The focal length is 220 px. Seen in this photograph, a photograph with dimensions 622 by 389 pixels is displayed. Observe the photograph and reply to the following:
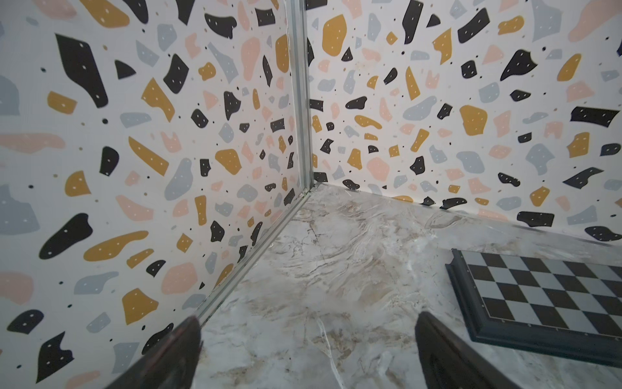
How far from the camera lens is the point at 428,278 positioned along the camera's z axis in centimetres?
36.2

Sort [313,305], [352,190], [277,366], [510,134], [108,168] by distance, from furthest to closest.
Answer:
[352,190], [510,134], [313,305], [277,366], [108,168]

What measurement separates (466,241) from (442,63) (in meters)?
0.317

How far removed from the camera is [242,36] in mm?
374

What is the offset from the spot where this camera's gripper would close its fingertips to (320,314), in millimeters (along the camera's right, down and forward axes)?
(21, 106, 233)

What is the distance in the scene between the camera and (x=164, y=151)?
299 mm

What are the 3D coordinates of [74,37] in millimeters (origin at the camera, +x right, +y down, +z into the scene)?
(-221, -147, 207)

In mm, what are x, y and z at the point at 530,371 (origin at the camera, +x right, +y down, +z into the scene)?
(266, 187, 258)

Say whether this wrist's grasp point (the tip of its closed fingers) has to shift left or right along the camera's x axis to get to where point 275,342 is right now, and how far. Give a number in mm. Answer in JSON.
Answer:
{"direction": "left", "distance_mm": 42}

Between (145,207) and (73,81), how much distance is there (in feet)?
0.462

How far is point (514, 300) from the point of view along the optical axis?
0.288 meters

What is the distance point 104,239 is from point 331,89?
48.6 centimetres

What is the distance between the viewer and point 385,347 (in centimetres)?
28.8

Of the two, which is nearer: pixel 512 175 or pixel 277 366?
pixel 277 366

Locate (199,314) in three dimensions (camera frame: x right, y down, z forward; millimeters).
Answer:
(-190, 183, 382)

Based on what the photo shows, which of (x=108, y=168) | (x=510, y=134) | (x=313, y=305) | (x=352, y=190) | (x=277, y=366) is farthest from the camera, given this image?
(x=352, y=190)

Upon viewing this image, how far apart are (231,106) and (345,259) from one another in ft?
1.081

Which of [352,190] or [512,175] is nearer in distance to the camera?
[512,175]

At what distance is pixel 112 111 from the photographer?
242mm

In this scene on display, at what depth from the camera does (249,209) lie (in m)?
0.482

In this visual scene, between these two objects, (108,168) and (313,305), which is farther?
(313,305)

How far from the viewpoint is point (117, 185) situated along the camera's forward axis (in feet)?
0.847

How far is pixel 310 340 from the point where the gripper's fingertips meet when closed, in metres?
0.242

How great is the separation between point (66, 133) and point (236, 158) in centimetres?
22.8

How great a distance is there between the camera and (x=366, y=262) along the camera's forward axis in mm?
397

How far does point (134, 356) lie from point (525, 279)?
57.1cm

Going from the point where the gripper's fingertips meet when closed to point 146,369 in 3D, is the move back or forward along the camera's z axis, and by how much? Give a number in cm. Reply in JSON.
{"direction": "back", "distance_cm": 2.8}
